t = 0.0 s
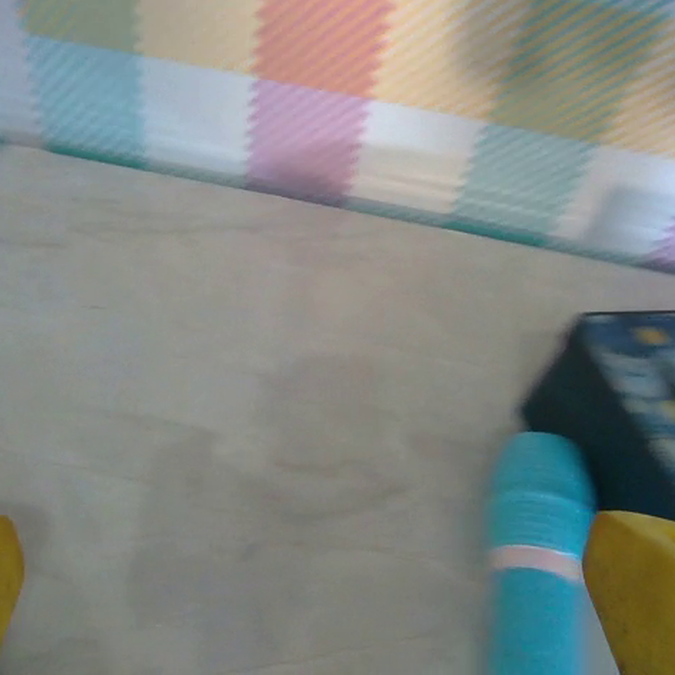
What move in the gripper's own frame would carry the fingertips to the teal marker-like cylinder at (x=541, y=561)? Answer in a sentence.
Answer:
The three-part move needed to put the fingertips on the teal marker-like cylinder at (x=541, y=561) is 100 mm to the right, 112 mm down and 96 mm forward.
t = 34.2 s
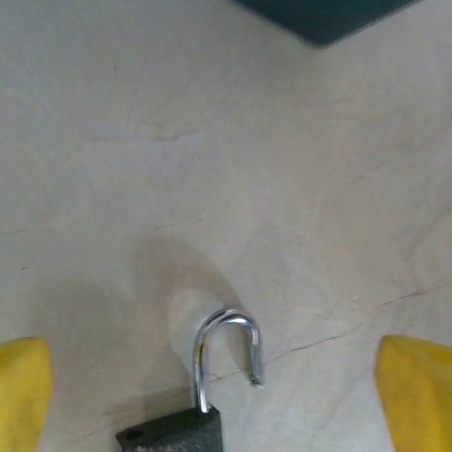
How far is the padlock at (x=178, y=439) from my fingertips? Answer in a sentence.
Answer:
Measured at the fingertips, my distance to the padlock at (x=178, y=439) is 47 mm.
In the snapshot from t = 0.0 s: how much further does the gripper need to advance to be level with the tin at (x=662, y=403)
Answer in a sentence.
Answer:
The approach depth from the fingertips to the tin at (x=662, y=403) is about 139 mm.
